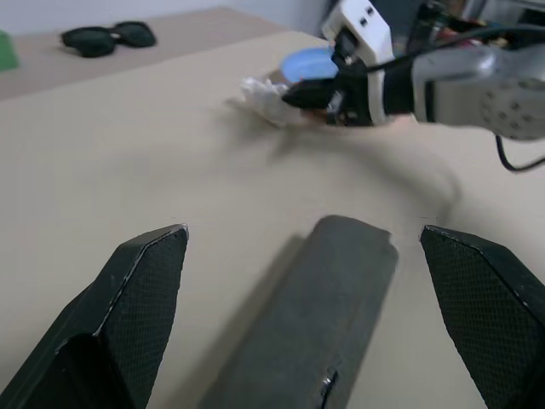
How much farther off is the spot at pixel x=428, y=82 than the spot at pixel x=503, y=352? 20cm.
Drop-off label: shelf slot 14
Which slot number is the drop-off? Slot 14
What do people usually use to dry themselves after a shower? A towel
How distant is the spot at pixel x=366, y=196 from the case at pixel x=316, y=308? Somewhere around 16cm.
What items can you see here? There are sunglasses, a dark grey case-like object, a blue round item, a crumpled white item, a green item at the edge, and a robot arm on or over a pale table.
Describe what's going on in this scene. A gripper with two black textured fingers is held over a pale tabletop, with a long dark grey object between them. Farther back, another robot arm reaches toward a crumpled white item near something round and blue. A pair of dark sunglasses lies toward the back of the table.
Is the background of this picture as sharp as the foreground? No, the background is softer and blurrier than the gripper fingers up close.
